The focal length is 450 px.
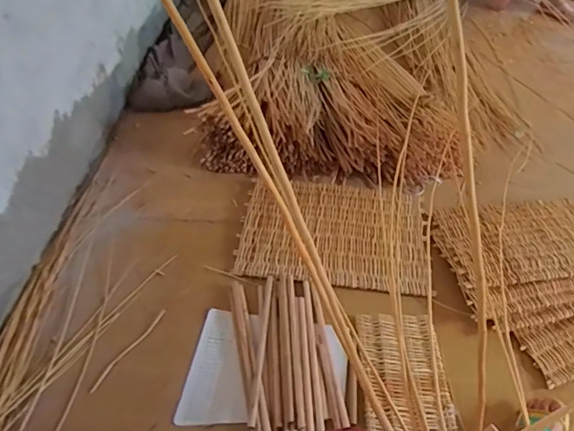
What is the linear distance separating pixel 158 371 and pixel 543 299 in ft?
3.032

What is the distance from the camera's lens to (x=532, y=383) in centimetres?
100.6

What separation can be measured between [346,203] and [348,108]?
312 millimetres

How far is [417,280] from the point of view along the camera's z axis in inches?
45.84

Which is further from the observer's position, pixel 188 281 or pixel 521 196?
pixel 521 196

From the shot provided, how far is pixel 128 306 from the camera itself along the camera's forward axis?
109.9 centimetres

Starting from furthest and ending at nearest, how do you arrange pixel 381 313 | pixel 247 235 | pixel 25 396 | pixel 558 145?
pixel 558 145
pixel 247 235
pixel 381 313
pixel 25 396

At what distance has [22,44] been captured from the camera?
40.20 inches

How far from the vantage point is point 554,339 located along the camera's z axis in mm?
1044

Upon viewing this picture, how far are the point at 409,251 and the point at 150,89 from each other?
40.95 inches

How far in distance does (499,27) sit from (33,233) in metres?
2.233

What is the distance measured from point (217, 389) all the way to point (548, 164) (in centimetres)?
137.5

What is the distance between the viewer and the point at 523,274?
110.5 cm

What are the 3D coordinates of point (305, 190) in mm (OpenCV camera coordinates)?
(58, -78, 1373)

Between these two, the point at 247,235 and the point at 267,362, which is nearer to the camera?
the point at 267,362

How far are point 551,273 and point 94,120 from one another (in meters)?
1.352

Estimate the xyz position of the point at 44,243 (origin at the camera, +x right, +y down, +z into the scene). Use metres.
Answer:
(-0.588, 0.069, 1.155)

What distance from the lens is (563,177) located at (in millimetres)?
1532

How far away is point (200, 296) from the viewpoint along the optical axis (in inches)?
44.31

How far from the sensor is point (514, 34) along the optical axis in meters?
2.157

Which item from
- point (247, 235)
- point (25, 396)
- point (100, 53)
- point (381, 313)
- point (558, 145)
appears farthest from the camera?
point (558, 145)

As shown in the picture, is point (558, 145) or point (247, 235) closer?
point (247, 235)

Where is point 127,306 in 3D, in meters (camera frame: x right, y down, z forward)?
(-0.372, 0.214, 1.100)
